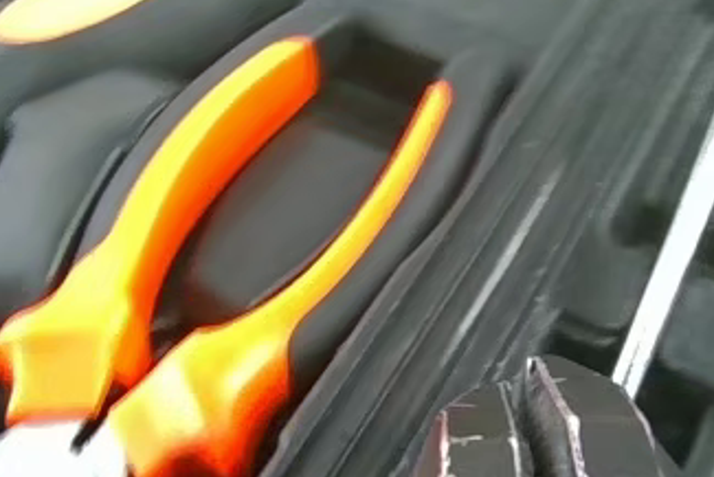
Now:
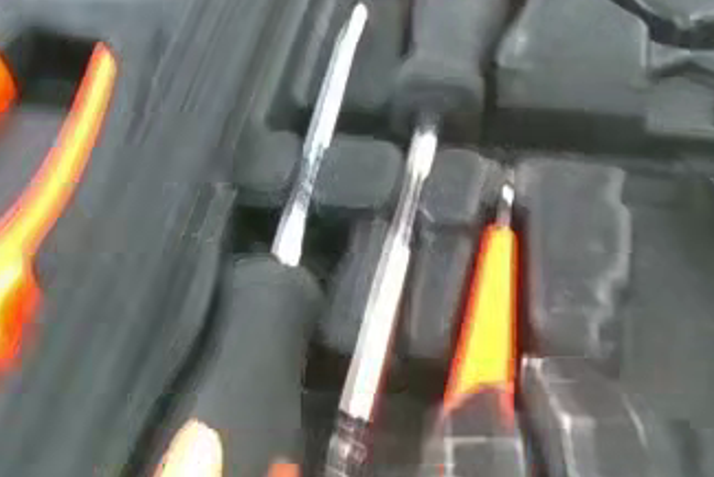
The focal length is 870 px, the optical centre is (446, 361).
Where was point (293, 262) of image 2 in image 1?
hidden
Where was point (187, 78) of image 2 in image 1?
[530, 144]
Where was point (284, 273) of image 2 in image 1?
hidden
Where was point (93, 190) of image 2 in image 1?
[386, 266]
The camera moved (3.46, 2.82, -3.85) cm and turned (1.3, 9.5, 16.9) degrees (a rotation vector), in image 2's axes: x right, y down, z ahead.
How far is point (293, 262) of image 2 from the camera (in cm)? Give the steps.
Same point in image 1: hidden, so can't triangulate
Estimated depth ≈ 16.3 cm
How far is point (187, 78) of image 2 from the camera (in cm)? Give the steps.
Same point in image 1: (530, 144)
Lens distortion: small
Without the rotation = (530, 144) rotated by (-1.3, -9.5, -16.9) degrees = (324, 170)
Parallax in x = 324 − 187 = 137 px
Pixels from centre = 324 − 446 = -122 px
Depth = (focal length × move right − pixels from centre × move ahead) / parallax = (870 × 3.46 − (-122) × (-3.85)) / 137 = (3010.2 − 469.7) / 137 = 2540.5 / 137 = 18.5 cm
